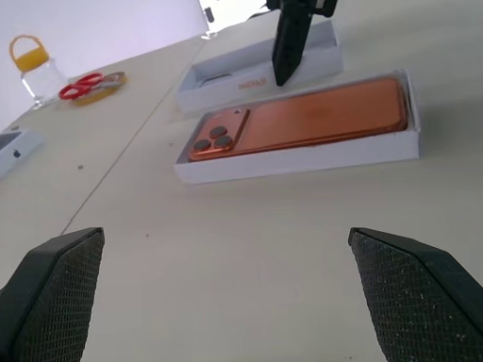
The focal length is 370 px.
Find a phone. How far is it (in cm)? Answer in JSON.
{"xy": [367, 108], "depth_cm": 25.4}
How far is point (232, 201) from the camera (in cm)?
27.3
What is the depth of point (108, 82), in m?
0.63
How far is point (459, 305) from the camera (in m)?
0.06
